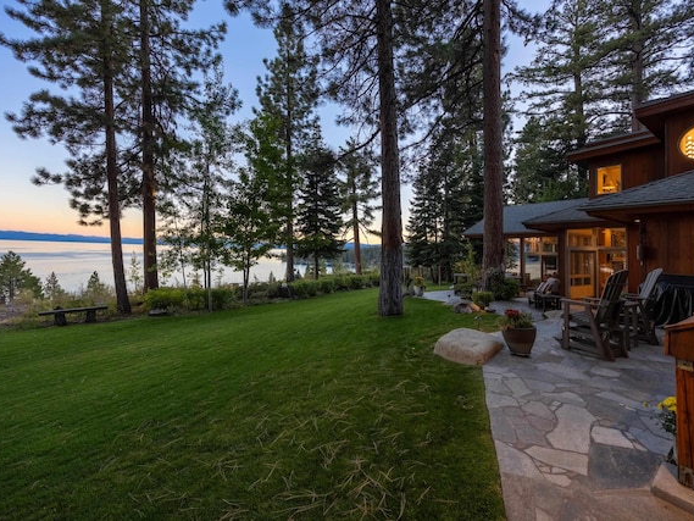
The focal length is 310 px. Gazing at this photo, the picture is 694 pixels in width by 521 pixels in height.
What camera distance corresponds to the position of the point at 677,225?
5400mm

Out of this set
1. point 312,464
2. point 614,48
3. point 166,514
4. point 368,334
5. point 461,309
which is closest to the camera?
point 166,514

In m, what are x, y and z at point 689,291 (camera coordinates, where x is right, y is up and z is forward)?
(5.75, -0.51, 5.03)

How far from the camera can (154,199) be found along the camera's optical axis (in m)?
10.6

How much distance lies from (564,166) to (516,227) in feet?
36.7

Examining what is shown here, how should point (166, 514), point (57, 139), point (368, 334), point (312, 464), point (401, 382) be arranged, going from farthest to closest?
point (57, 139) → point (368, 334) → point (401, 382) → point (312, 464) → point (166, 514)

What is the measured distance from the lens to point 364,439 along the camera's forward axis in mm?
2405

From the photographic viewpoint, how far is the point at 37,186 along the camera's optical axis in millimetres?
9187

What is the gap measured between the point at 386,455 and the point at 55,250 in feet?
81.0

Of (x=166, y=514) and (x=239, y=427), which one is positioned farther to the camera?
(x=239, y=427)

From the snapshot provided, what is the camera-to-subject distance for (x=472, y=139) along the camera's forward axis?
1031 cm

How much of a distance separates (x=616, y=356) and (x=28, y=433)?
653 cm

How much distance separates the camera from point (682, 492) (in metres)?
1.59

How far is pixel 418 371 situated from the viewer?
12.2ft

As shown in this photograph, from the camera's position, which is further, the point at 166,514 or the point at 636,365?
the point at 636,365

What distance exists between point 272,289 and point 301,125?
8.64 meters

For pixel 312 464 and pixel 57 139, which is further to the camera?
pixel 57 139

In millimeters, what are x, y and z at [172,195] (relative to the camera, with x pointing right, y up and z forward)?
(-5712, 2120, 10378)

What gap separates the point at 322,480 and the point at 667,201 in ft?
20.1

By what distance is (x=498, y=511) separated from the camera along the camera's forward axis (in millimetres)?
1636

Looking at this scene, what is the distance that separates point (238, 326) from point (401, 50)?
26.0ft

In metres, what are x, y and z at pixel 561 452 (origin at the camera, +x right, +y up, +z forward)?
(1.49, -1.33, 2.10)

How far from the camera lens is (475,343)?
4.09 m
